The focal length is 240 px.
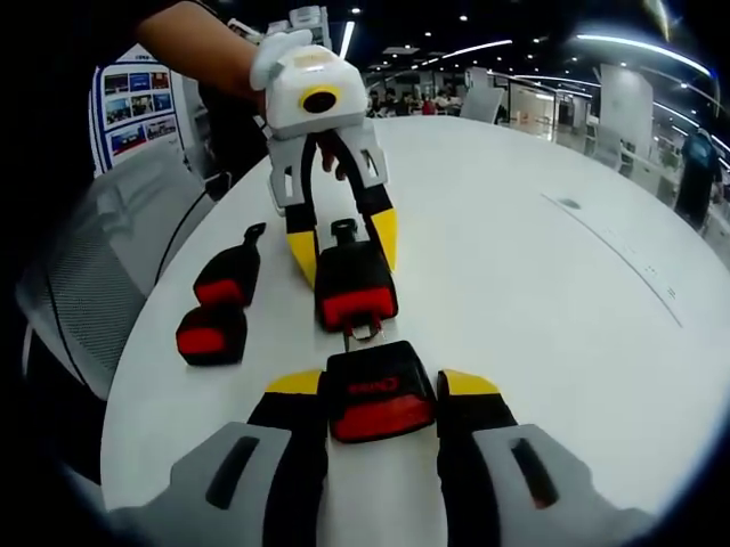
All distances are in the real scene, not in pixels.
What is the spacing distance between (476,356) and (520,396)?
0.040 metres

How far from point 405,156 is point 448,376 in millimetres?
517

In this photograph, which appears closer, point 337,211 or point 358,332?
point 358,332

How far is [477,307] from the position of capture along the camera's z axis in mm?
165

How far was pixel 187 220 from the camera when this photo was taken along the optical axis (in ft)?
1.165

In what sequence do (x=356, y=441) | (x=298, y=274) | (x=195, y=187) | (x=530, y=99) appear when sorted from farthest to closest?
(x=530, y=99) > (x=195, y=187) > (x=298, y=274) > (x=356, y=441)

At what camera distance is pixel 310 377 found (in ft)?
0.313

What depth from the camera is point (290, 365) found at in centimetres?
14.3

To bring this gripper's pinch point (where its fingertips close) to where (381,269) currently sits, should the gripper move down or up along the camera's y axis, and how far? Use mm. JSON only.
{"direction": "up", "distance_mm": 61}

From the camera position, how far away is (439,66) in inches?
162.55

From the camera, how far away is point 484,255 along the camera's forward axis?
0.687 ft

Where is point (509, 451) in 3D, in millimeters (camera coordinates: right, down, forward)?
(38, 51, 44)

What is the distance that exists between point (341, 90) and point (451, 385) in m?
0.180

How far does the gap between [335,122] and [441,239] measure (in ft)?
0.493

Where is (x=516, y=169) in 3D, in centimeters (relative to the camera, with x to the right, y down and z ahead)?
(30.3, -21.2, 41.5)

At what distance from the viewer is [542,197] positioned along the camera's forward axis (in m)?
0.308

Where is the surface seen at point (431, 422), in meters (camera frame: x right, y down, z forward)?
(0.027, 0.070, 0.092)

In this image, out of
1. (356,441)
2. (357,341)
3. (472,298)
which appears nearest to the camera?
(356,441)

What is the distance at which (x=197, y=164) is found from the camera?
1.446 meters

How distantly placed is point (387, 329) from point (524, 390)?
99 mm

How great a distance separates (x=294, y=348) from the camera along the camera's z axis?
0.502 feet

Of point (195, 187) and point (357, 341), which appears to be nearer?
point (357, 341)

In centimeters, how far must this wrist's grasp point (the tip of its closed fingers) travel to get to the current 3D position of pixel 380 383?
2.6

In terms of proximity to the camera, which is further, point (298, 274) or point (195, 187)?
point (195, 187)

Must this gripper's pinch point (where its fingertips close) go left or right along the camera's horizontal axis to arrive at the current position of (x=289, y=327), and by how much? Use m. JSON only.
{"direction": "left", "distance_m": 0.066}

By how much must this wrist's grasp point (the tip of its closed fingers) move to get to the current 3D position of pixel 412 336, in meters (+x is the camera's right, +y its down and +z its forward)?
(0.022, -0.017, 0.027)

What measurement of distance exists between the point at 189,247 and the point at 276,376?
11.71 inches
